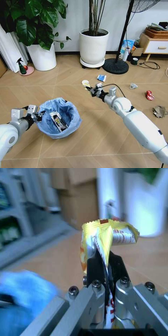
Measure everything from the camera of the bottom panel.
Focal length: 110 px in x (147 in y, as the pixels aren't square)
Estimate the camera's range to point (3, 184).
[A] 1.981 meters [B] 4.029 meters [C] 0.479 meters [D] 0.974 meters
[D]
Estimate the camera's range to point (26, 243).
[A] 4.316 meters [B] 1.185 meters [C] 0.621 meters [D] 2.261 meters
[B]
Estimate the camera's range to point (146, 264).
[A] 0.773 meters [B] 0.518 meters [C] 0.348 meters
[A]
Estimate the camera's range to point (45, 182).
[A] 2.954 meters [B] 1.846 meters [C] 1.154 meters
[B]
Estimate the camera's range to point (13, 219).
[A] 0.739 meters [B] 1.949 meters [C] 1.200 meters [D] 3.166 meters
[C]
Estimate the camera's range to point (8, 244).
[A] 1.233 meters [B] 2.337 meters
[A]
